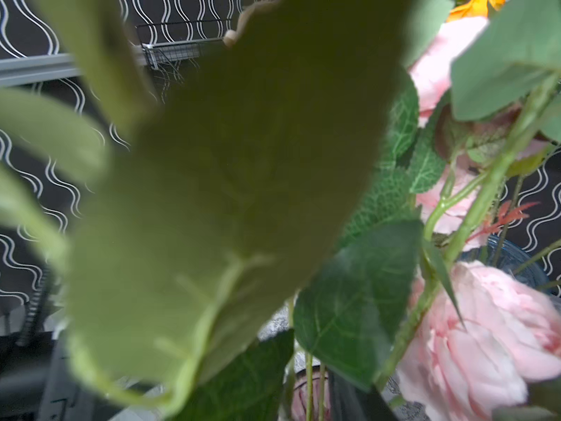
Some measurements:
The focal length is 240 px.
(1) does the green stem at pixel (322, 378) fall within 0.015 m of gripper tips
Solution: No
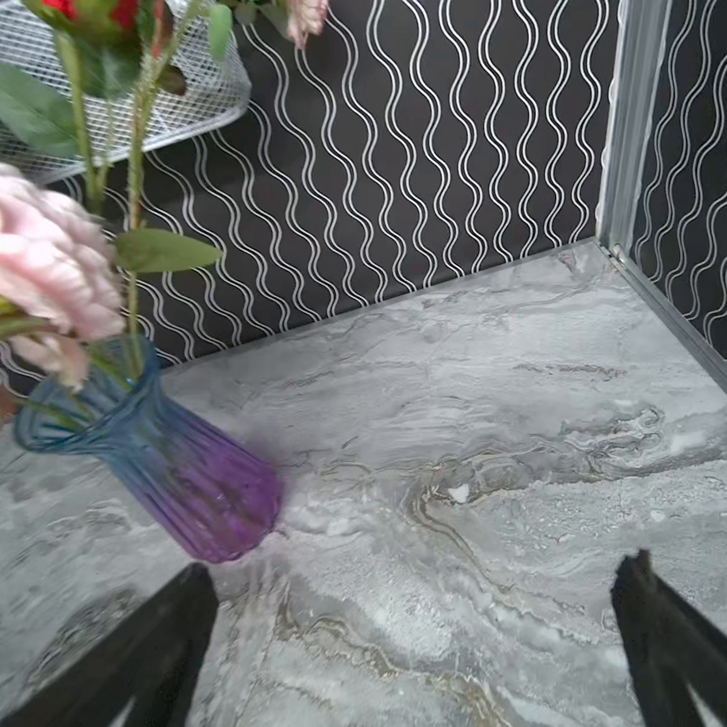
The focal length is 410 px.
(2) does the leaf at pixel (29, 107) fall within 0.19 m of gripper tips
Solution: No
